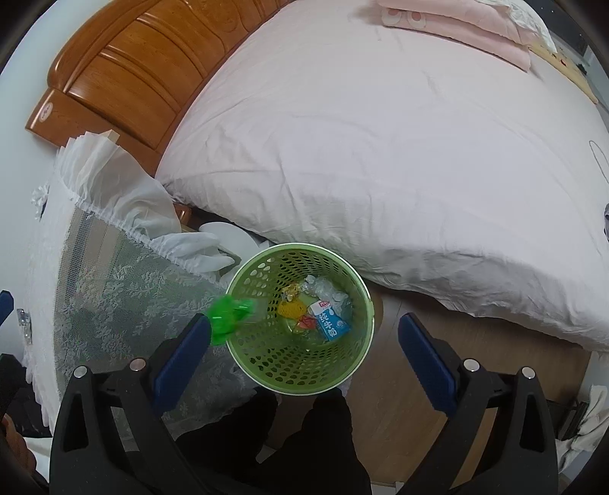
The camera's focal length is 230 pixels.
Question: How far is the point at (372, 377) from me, looking through this camera?
Answer: Roughly 805 mm.

Question: How far is the blue-white carton at (329, 319) from me, looking through this camera?
Answer: Roughly 573 mm.

Question: How far is the point at (436, 286) from me, looking through this camera?
Answer: Roughly 468 mm.

Question: How far is the point at (394, 209) from me, looking through this camera?
Answer: Roughly 403 mm.

Question: How far is the point at (151, 399) from me, looking through this camera?
Answer: Roughly 53 mm.

Question: How far is the point at (475, 288) from me, looking through this camera?
Answer: Roughly 396 mm.

